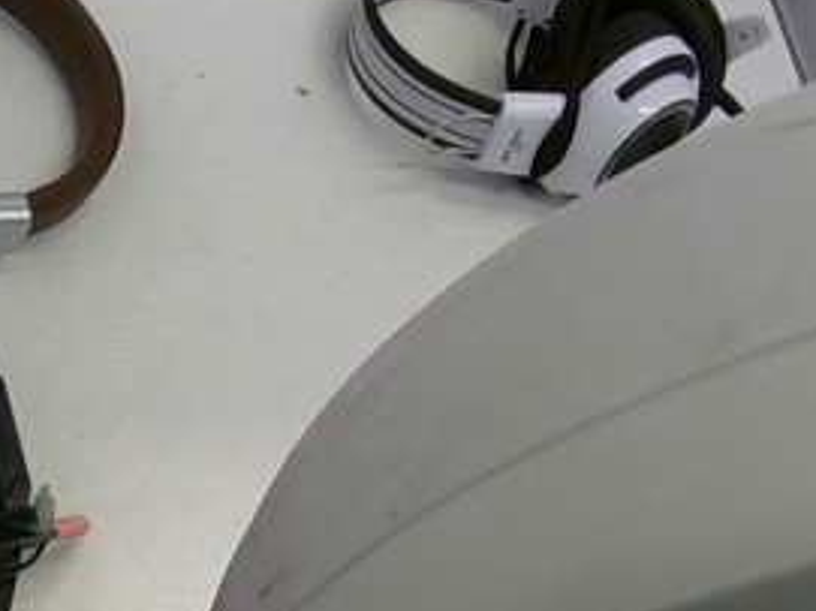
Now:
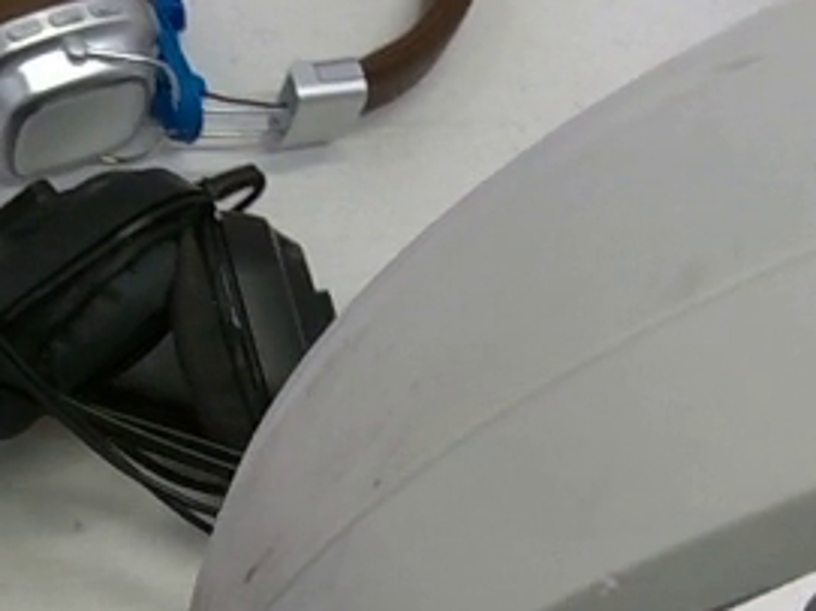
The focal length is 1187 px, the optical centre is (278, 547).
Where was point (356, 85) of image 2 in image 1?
[23, 214]
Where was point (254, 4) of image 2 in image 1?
out of view
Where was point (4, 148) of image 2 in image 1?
out of view
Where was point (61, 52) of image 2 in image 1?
out of view
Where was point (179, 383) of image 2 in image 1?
out of view
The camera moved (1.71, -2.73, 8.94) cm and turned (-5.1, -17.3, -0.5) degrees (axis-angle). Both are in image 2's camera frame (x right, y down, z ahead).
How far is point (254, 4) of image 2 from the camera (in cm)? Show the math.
In image 1: out of view, so can't triangulate
Depth ≈ 43.1 cm
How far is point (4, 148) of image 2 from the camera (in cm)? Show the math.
In image 1: out of view, so can't triangulate
Depth ≈ 36.6 cm
